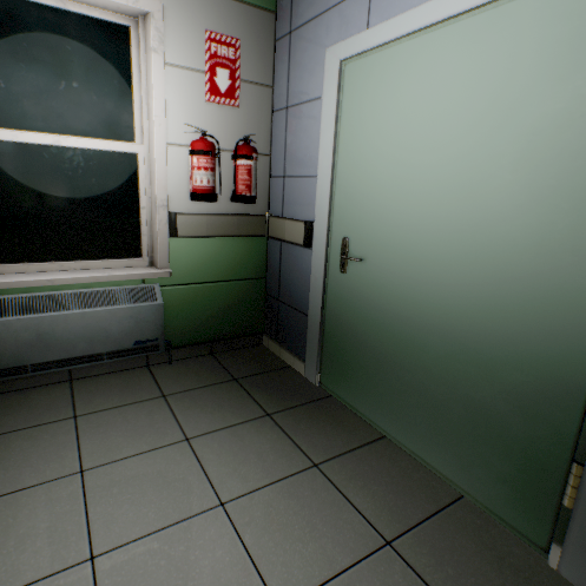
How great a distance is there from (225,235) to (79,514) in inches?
75.7

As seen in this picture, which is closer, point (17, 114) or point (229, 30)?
point (17, 114)

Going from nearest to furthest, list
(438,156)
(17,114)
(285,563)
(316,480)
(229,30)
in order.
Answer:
(285,563) → (438,156) → (316,480) → (17,114) → (229,30)

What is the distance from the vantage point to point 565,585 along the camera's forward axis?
1394 mm

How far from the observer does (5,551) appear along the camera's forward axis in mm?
1417

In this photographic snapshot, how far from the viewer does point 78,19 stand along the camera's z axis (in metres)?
2.28

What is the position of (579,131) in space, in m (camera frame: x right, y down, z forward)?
(0.96, -0.54, 1.24)

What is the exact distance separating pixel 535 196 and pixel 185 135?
2.19 metres

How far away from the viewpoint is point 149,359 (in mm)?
2860

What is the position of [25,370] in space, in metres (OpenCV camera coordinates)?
(-1.64, 0.48, 2.35)

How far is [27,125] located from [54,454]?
191 centimetres

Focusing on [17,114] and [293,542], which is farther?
[17,114]

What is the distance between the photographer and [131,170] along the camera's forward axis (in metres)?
2.60

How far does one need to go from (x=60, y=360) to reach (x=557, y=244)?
2.73 meters

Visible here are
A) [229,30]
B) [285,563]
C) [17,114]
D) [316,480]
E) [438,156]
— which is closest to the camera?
[285,563]

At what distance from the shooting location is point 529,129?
1366 mm

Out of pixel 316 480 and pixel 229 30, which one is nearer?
pixel 316 480

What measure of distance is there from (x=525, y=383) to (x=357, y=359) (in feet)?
3.22

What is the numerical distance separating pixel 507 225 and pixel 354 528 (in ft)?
4.52

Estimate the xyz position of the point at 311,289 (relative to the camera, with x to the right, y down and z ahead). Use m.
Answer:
(0.13, -0.03, 2.64)

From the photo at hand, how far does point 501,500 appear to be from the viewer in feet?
5.30

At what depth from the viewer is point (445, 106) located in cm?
164

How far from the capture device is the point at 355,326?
2.30m
